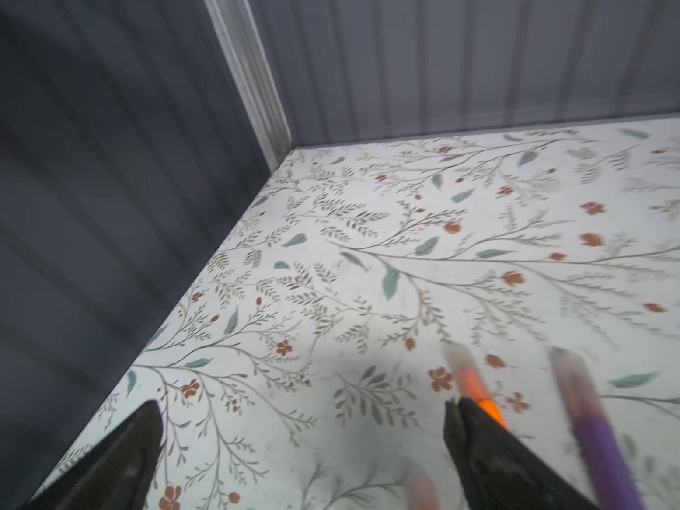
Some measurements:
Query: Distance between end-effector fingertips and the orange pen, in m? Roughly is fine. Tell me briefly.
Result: The distance separating the orange pen from the fingertips is 0.16 m.
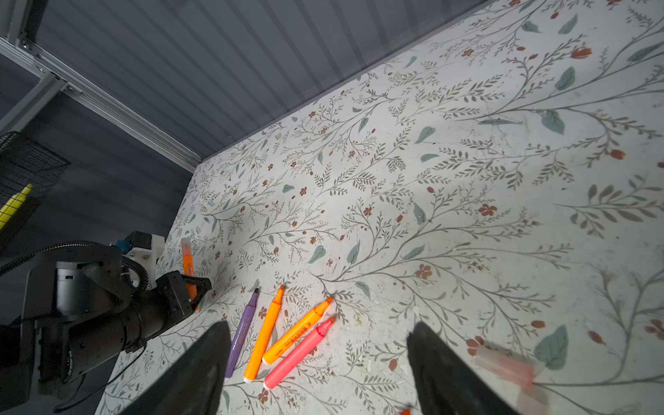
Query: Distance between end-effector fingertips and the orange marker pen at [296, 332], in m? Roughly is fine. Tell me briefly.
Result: The distance separating the orange marker pen at [296, 332] from the fingertips is 0.23 m.
